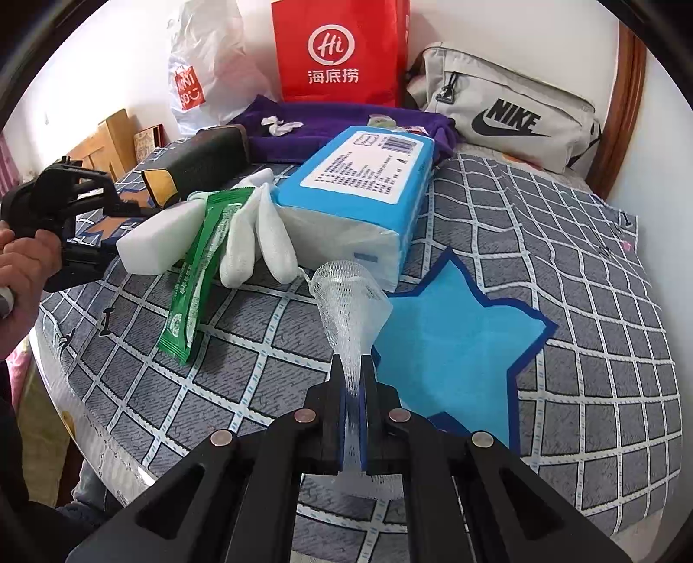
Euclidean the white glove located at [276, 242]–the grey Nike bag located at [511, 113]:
42.2 cm.
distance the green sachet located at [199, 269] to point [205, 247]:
1.5 cm.
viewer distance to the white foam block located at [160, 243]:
13.8 cm.
